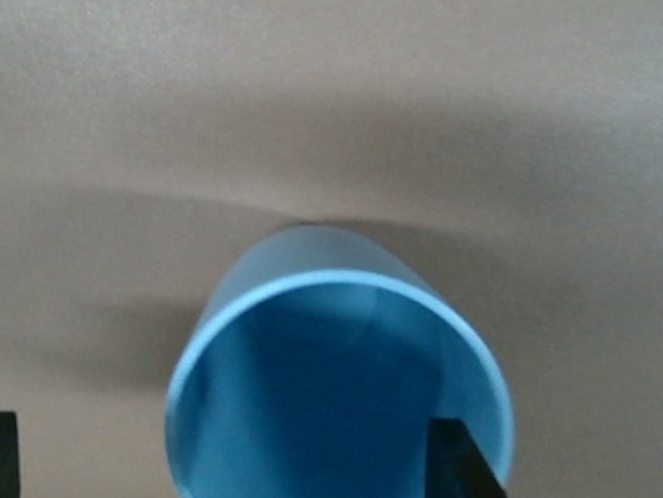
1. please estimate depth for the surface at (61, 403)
~259 millimetres
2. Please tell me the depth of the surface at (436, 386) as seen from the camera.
~206 millimetres
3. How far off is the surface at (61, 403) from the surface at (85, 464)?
~26 millimetres
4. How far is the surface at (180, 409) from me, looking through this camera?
~158 millimetres
